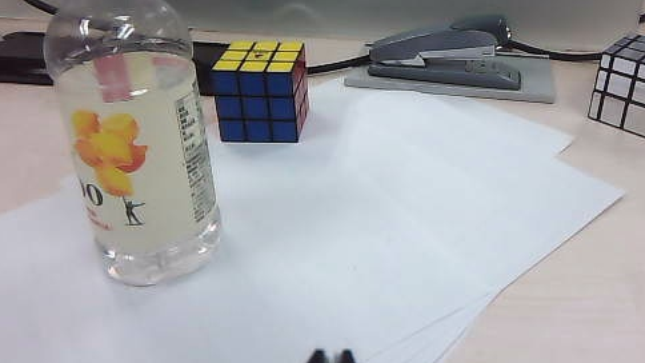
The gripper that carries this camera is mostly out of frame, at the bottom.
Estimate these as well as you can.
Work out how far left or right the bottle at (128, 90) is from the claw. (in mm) left by 108
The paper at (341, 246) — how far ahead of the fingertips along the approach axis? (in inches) 7.7
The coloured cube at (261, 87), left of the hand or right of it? left
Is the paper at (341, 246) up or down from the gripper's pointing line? down
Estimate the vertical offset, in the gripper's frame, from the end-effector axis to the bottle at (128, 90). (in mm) down by 46
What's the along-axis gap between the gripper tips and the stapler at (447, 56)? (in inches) 16.4
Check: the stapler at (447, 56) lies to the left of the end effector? no
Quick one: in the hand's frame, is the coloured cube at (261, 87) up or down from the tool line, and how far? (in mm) down by 119
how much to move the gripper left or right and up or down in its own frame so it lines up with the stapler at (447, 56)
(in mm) right by 52; down by 145
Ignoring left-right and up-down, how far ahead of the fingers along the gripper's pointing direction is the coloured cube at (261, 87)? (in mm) 310
